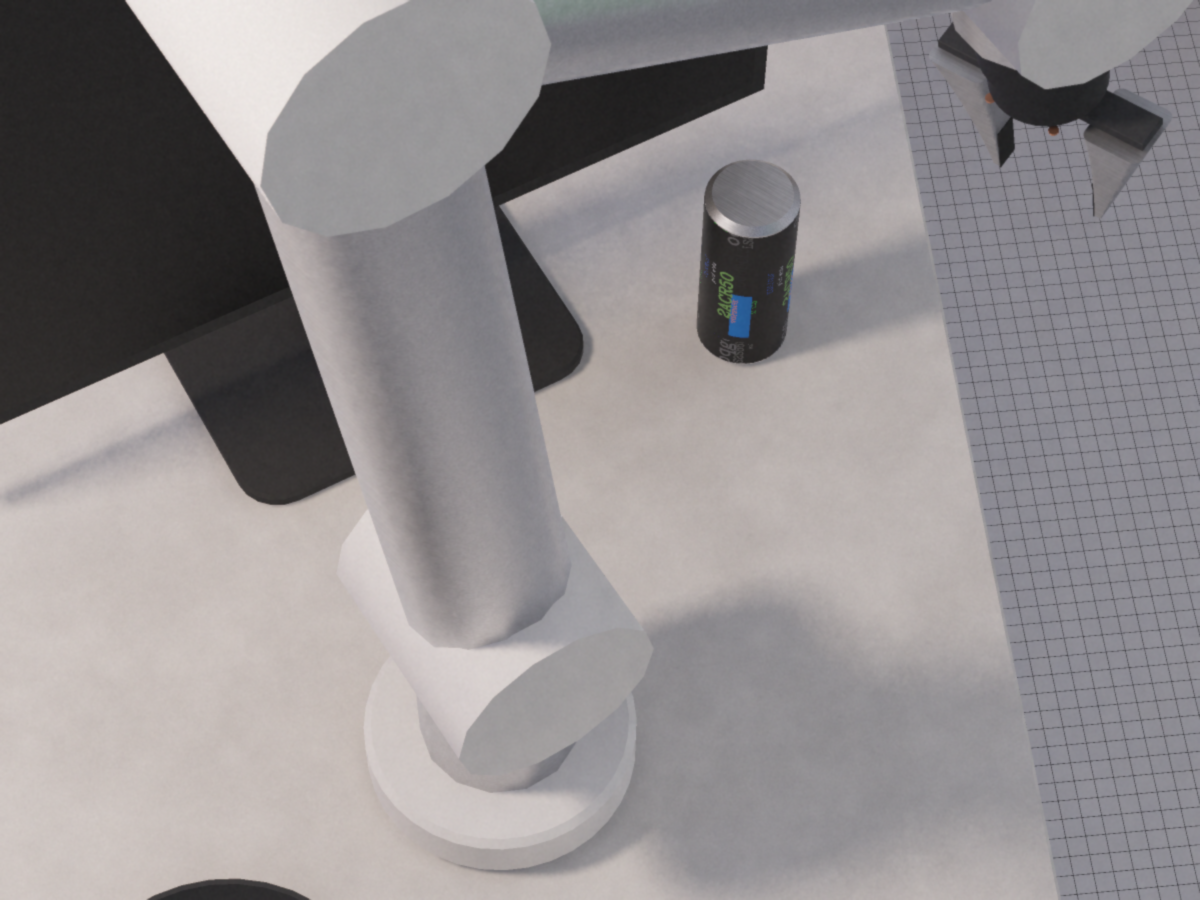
Operator: Of point [1103, 413] and point [213, 377], which lies nearer to the camera? Answer in a sentence.
Robot: Point [1103, 413] and point [213, 377] differ in depth, and the closer of them is point [213, 377].
Operator: What distance is the can seen at [747, 260] from the camera at (cm)? Answer in a sentence.
Robot: The can seen at [747, 260] has a depth from the camera of 154cm.
Operator: Tell me if point [461, 683] is beyond 98cm from the camera. Yes or no?
Robot: yes
Operator: which is nearer, point [220, 306] or point [1013, 1]
Answer in a sentence.
Robot: Between point [220, 306] and point [1013, 1], the lens is nearest to point [1013, 1].
Operator: Depth of point [176, 183] from the viewer (cm)? Answer in a sentence.
Robot: The picture puts point [176, 183] at a depth of 144cm.
Operator: Compute the depth of point [161, 73] in camera coordinates. Report lengths in cm. Answer in a sentence.
Robot: The distance between the lens and point [161, 73] is 136cm.
